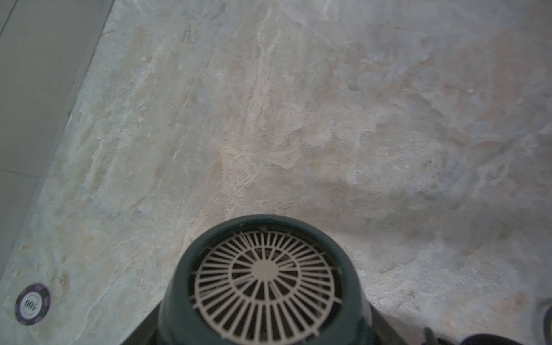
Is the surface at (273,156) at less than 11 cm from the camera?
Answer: No
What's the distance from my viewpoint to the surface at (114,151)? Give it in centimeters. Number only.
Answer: 24.3
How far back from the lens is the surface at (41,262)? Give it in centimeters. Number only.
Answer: 22.3
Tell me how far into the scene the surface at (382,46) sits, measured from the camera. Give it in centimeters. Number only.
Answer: 24.5
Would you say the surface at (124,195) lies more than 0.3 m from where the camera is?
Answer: No
